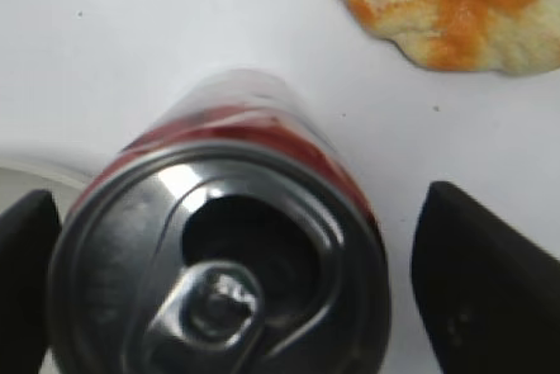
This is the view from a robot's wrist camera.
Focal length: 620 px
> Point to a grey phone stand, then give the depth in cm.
no grey phone stand in view
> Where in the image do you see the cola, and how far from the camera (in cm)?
(219, 296), 8.8 cm
